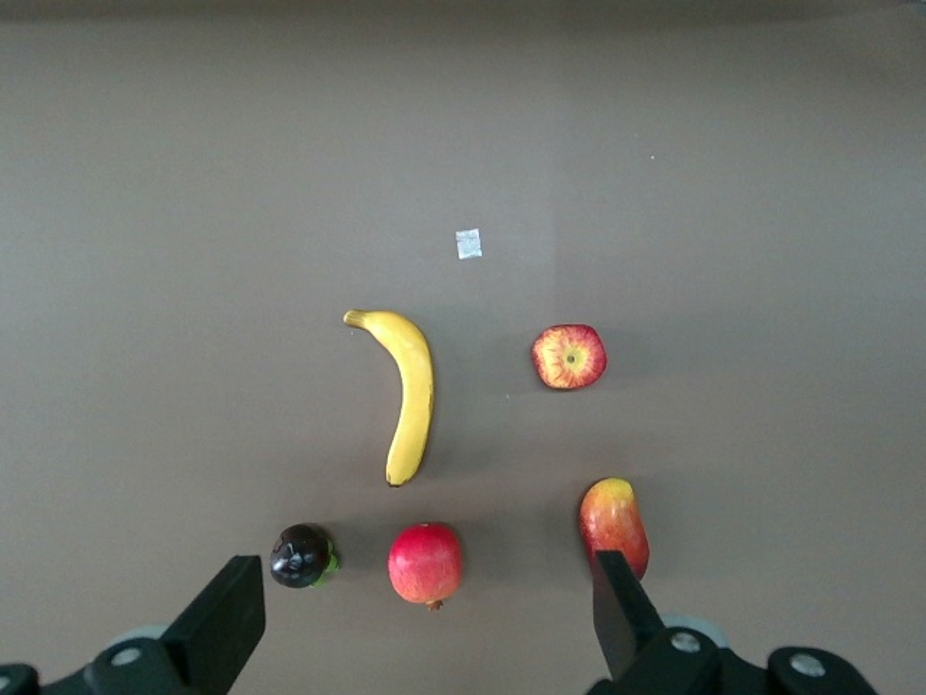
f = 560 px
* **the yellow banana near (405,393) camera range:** 58 centimetres
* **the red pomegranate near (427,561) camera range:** 56 centimetres
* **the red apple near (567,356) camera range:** 55 centimetres
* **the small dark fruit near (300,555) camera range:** 57 centimetres
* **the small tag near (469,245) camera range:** 60 centimetres
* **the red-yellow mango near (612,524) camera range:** 56 centimetres
